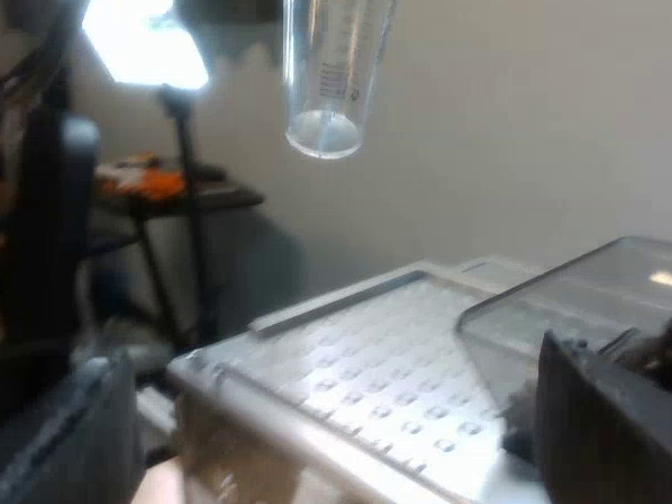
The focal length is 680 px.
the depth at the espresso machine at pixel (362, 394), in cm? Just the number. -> 33.6
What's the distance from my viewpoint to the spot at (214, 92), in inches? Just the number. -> 82.9
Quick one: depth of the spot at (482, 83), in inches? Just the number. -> 48.9
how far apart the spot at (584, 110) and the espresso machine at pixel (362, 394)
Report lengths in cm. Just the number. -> 90.0
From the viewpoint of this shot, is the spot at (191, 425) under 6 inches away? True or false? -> false
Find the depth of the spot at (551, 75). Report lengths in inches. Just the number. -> 44.4
